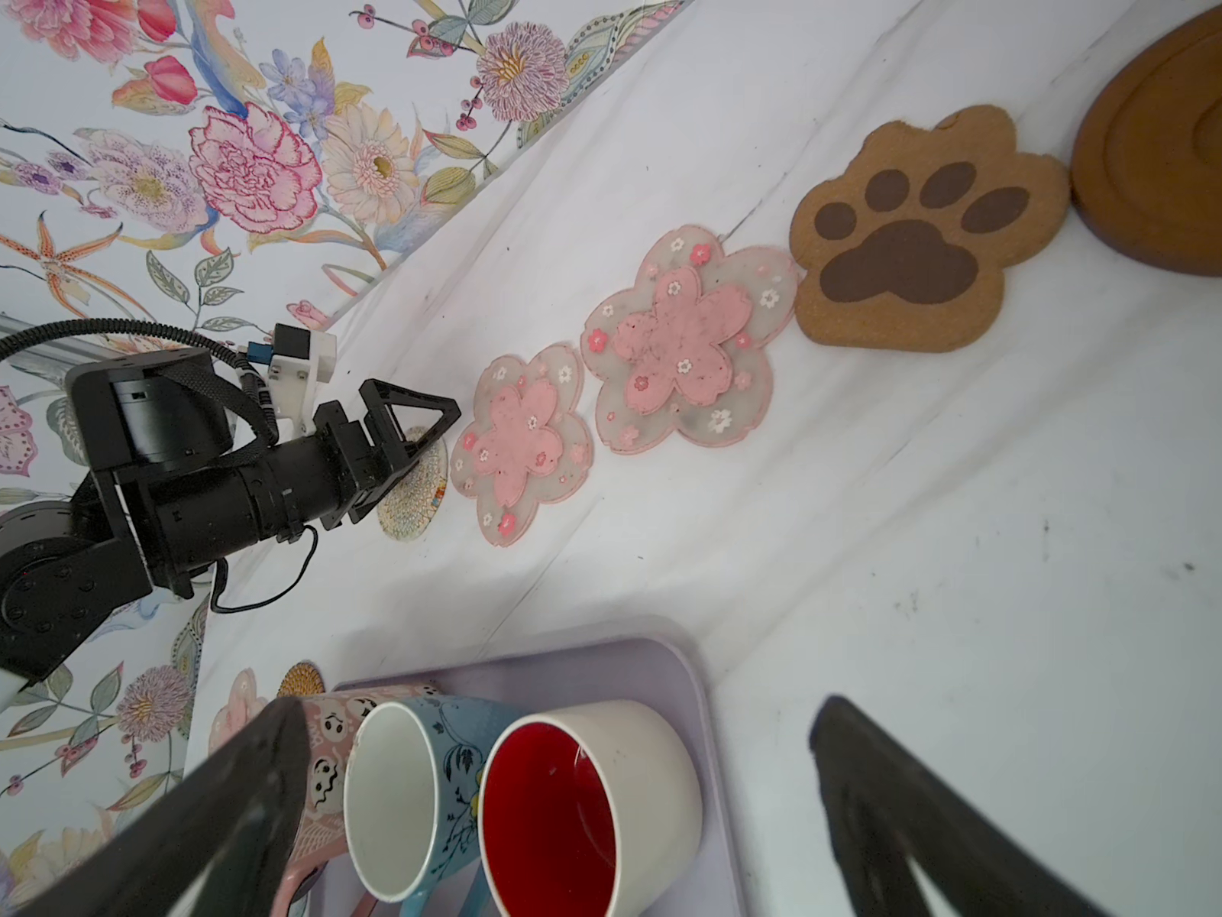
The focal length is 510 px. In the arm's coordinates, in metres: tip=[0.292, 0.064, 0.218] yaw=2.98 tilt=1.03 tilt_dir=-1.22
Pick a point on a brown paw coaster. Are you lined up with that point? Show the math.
Brown paw coaster: pixel (942, 205)
Going straight down, the gripper lands at: (823, 676)
Gap right in the picture ≈ 0.095 m
Gap up in the picture ≈ 0.204 m
Picture right, in the arm's axes = (cos(yaw), sin(yaw)) = (cos(2.98), sin(2.98)) = (-0.987, 0.161)
Picture up, in the arm's axes = (-sin(yaw), cos(yaw)) = (-0.161, -0.987)
Move = gap right · picture right + gap up · picture up = 0.095 · (-0.987, 0.161) + 0.204 · (-0.161, -0.987) = (-0.127, -0.186) m
Target = tip + move = (0.292, 0.064) + (-0.127, -0.186) = (0.165, -0.122) m
Distance to move = √((-0.127)² + (-0.186)²) = 0.225 m
Lined up (within 0.02 m)? 0.225 ≥ 0.02, so no
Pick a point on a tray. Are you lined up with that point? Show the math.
Tray: pixel (642, 670)
Going straight down, the gripper lands at: (823, 676)
Gap right in the picture ≈ -0.095 m
Gap up in the picture ≈ 0.002 m
Picture right, in the arm's axes = (cos(yaw), sin(yaw)) = (cos(2.98), sin(2.98)) = (-0.987, 0.161)
Picture up, in the arm's axes = (-sin(yaw), cos(yaw)) = (-0.161, -0.987)
Move = gap right · picture right + gap up · picture up = -0.095 · (-0.987, 0.161) + 0.002 · (-0.161, -0.987) = (0.093, -0.017) m
Target = tip + move = (0.292, 0.064) + (0.093, -0.017) = (0.385, 0.047) m
Distance to move = √(0.093² + (-0.017)²) = 0.095 m
Lined up (within 0.02 m)? 0.095 ≥ 0.02, so no
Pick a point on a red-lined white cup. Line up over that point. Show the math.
Red-lined white cup: pixel (601, 854)
Going straight down, the gripper lands at: (823, 676)
Gap right in the picture ≈ -0.124 m
Gap up in the picture ≈ -0.085 m
Picture right, in the arm's axes = (cos(yaw), sin(yaw)) = (cos(2.98), sin(2.98)) = (-0.987, 0.161)
Picture up, in the arm's axes = (-sin(yaw), cos(yaw)) = (-0.161, -0.987)
Move = gap right · picture right + gap up · picture up = -0.124 · (-0.987, 0.161) + (-0.085) · (-0.161, -0.987) = (0.136, 0.064) m
Target = tip + move = (0.292, 0.064) + (0.136, 0.064) = (0.428, 0.128) m
Distance to move = √(0.136² + 0.064²) = 0.150 m
Lined up to begin with (within 0.02 m)? 0.150 ≥ 0.02, so no
